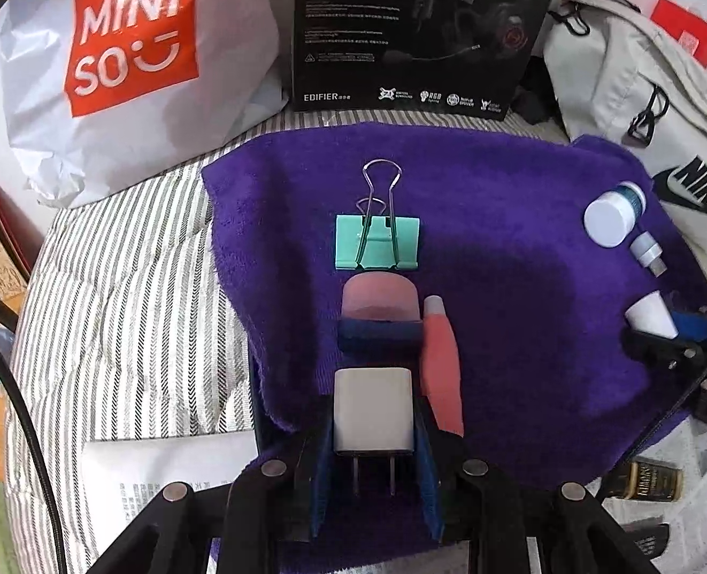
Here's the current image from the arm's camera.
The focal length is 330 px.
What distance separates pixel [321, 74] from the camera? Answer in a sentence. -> Its depth is about 9.1 inches.
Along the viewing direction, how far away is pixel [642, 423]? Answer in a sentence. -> I'd estimate 4.7 inches.
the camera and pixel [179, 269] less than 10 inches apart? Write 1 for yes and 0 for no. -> 1
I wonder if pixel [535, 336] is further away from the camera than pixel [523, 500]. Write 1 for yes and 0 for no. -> 1
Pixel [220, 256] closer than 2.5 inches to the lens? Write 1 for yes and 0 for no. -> 0
